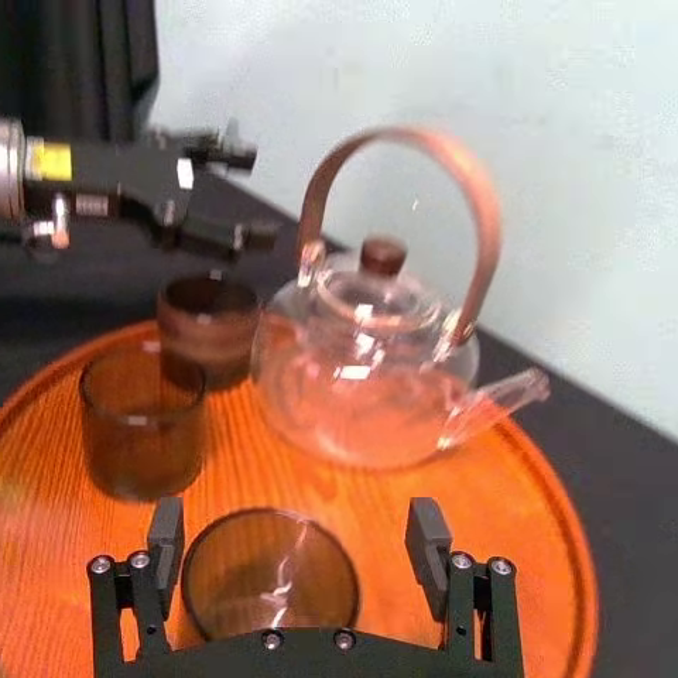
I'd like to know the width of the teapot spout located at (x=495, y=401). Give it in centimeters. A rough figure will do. 2cm
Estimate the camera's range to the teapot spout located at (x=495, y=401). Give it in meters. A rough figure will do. 0.31m
